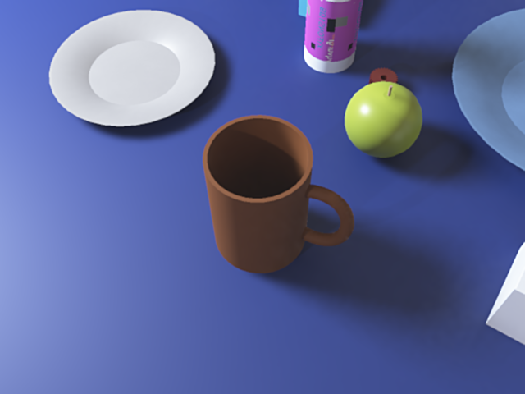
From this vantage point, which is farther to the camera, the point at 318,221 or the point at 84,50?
the point at 84,50

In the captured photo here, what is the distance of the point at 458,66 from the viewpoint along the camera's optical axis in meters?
0.551

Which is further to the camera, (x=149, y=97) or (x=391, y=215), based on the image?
(x=149, y=97)

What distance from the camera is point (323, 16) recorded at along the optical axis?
20.63 inches

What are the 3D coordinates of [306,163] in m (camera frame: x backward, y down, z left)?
(-0.407, -0.024, -0.031)

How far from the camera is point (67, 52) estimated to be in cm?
58.2

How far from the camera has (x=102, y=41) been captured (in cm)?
59.7

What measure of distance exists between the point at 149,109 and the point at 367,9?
27.0cm

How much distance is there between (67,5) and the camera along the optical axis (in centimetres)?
64.4

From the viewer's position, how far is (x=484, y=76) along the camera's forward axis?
1.832 feet

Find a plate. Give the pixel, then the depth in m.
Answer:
[131,67], 0.581 m

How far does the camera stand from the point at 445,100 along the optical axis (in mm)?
556

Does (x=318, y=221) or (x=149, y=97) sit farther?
(x=149, y=97)

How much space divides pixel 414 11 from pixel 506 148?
214 millimetres

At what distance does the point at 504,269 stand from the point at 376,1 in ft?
1.111

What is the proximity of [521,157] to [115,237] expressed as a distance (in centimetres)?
35.2

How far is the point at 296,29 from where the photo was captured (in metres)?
0.616

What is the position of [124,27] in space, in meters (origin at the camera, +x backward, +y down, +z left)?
(-0.606, -0.178, 0.146)
